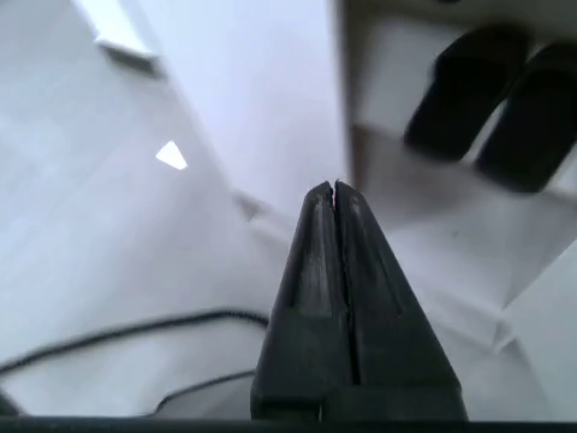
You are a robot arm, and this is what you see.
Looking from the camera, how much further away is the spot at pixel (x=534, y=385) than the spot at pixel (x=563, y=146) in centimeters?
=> From the viewpoint, the spot at pixel (x=534, y=385) is farther than the spot at pixel (x=563, y=146) by approximately 22.6 centimeters.
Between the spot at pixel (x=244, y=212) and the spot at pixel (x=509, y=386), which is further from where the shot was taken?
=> Out of the spot at pixel (x=509, y=386) and the spot at pixel (x=244, y=212), the one further from the camera is the spot at pixel (x=244, y=212).
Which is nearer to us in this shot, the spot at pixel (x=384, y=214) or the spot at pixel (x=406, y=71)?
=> From the camera's viewpoint, the closer of the spot at pixel (x=384, y=214) and the spot at pixel (x=406, y=71) is the spot at pixel (x=406, y=71).
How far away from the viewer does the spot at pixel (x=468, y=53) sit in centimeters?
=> The picture puts the spot at pixel (x=468, y=53) at a depth of 40.2 centimeters.
